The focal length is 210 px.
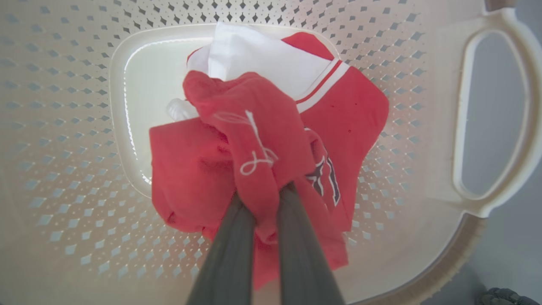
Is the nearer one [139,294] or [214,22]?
[139,294]

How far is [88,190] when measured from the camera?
0.548ft

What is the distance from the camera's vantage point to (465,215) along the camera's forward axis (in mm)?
132

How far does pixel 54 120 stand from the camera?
0.472 ft

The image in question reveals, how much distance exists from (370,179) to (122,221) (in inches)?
9.28

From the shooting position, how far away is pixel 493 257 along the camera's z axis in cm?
34.7

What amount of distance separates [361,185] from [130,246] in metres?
0.220

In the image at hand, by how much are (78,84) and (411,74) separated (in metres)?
0.268

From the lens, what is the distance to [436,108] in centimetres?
15.2

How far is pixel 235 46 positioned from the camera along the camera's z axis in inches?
8.12

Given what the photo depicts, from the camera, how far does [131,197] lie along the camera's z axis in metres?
0.208

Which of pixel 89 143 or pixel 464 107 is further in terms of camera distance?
pixel 89 143

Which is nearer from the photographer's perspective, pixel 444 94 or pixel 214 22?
pixel 444 94

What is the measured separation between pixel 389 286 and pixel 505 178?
97 mm

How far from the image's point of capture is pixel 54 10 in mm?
126

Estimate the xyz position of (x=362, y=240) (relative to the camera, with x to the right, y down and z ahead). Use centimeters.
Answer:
(7.7, 7.4, 17.8)

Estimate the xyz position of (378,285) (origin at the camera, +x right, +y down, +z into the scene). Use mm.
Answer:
(72, 89, 140)
